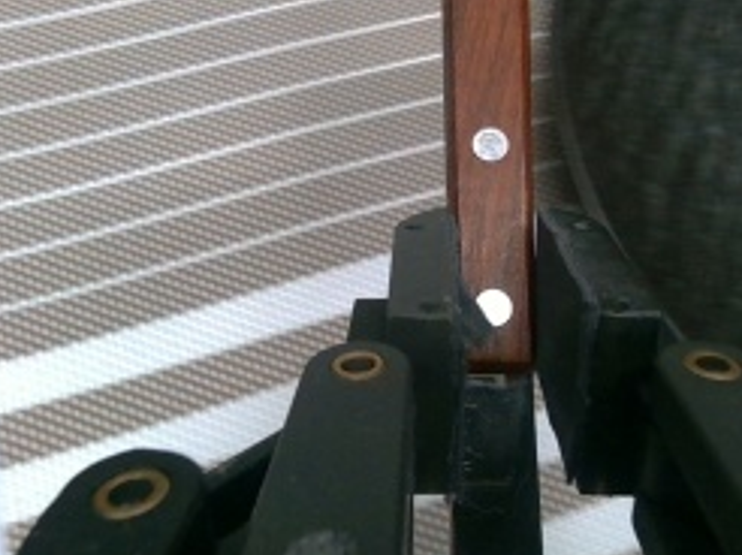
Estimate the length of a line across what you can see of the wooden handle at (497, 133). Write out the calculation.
Real span ~ 1.2 cm
Endpoints: (446, 135), (528, 133)
Apparent span = sqrt((528 - 446)**2 + (135 - 133)**2) = 82 px
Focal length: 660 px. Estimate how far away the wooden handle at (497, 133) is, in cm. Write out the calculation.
Distance from the camera = focal length * real span / apparent span = 660 * 1.2 / 82 = 9.7 cm
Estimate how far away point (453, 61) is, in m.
0.098
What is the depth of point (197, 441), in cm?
14.1
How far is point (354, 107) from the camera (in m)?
0.170
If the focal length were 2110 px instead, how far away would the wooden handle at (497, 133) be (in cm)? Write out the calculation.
Distance from the camera = focal length * real span / apparent span = 2110 * 1.2 / 82 = 30.9 cm
